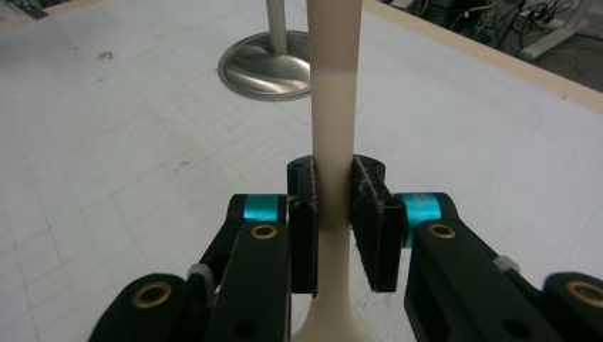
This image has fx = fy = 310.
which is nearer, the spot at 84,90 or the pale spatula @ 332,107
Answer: the pale spatula @ 332,107
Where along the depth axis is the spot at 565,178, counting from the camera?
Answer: 25.7 cm
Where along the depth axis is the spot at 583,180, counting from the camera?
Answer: 25.5 cm
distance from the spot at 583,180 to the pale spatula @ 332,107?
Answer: 28.1 cm
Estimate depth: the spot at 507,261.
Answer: 6.4 cm
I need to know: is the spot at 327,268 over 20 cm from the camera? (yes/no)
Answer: no
